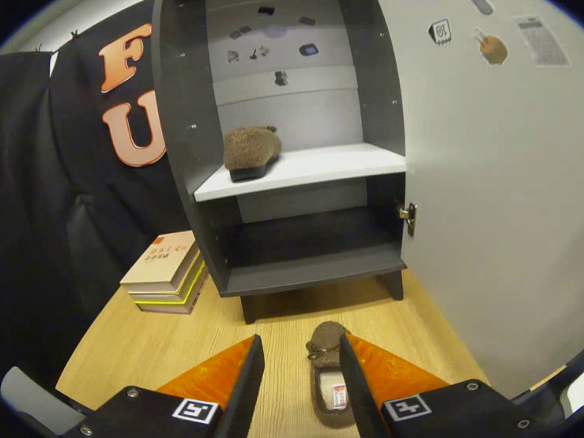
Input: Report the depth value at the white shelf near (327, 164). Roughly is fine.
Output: 40 cm.
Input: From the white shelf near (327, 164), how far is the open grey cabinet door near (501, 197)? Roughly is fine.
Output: 27 cm.
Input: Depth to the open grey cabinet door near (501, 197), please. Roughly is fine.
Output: 18 cm.
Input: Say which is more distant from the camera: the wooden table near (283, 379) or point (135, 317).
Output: Point (135, 317).
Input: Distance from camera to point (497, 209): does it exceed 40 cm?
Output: No.
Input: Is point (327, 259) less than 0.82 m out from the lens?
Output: Yes.
